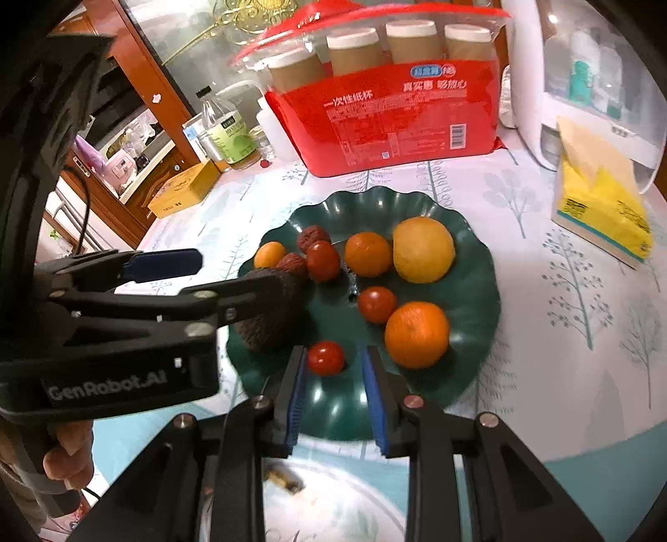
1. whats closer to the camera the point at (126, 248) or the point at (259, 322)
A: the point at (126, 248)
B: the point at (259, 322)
B
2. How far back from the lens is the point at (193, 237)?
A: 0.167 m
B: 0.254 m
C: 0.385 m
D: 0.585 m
C
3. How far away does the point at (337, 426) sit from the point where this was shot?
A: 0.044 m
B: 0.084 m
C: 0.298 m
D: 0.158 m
D
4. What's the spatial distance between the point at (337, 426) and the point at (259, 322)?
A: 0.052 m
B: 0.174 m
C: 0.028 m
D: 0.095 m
D
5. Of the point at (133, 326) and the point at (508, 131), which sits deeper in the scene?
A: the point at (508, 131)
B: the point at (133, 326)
A
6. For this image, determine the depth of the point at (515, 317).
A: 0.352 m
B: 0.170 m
B
